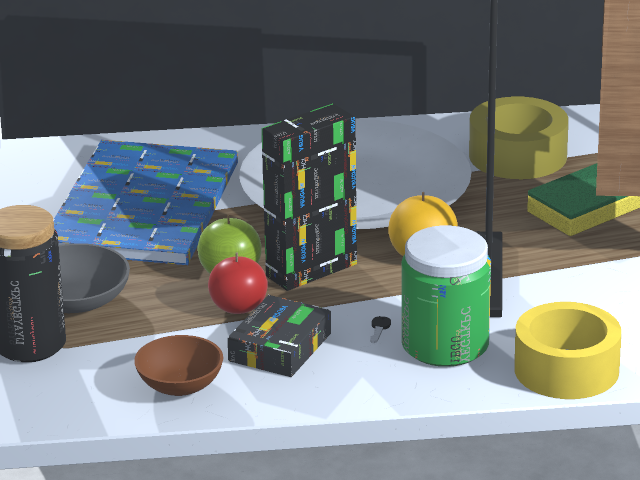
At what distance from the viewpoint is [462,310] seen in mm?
2364

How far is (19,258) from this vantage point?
92.61 inches

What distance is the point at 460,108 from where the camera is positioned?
10.402ft

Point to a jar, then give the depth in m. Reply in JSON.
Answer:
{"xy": [30, 285], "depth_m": 2.369}

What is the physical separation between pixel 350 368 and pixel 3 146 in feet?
2.059

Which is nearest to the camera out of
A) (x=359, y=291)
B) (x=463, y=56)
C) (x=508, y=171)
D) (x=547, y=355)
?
(x=547, y=355)

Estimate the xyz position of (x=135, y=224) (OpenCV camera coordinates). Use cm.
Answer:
(-20.0, -1.7, 262.8)

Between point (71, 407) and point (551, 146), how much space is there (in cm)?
68.2

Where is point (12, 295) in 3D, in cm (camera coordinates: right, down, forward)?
(-30.1, 5.4, 237.4)

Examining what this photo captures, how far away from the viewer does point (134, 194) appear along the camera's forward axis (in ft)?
8.815

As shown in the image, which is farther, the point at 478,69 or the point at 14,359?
the point at 478,69

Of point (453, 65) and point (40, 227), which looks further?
point (453, 65)

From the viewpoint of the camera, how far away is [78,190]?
2.697 meters

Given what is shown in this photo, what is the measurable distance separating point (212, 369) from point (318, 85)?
827 mm

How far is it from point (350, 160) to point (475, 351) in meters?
0.254

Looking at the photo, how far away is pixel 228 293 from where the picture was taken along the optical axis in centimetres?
246.0

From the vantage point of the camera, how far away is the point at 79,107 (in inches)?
122.62

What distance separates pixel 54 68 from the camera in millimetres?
3084
